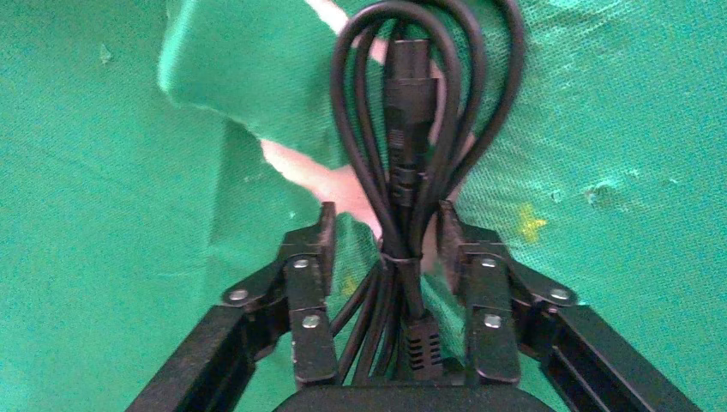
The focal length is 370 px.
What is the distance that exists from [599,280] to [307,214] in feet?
0.50

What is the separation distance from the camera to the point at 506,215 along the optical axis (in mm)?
176

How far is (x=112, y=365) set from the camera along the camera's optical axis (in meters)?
0.27

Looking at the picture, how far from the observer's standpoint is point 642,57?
14.9 centimetres

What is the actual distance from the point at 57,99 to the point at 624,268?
1.002 ft

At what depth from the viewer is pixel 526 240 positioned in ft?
0.59

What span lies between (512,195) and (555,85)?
0.05 meters

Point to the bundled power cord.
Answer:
(410,129)

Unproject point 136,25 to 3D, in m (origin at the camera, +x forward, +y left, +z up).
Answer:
(0.177, 0.109, 0.089)

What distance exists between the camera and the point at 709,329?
18.5 centimetres

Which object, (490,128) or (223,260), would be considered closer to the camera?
(490,128)

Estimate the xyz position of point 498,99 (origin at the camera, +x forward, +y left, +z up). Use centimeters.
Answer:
(15.7, -5.7, 4.7)

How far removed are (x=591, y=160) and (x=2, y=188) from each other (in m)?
0.33

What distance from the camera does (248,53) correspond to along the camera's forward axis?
151mm

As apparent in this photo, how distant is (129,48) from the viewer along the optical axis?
18.1 cm

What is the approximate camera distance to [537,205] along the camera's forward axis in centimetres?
17.3

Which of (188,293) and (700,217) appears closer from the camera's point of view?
(700,217)
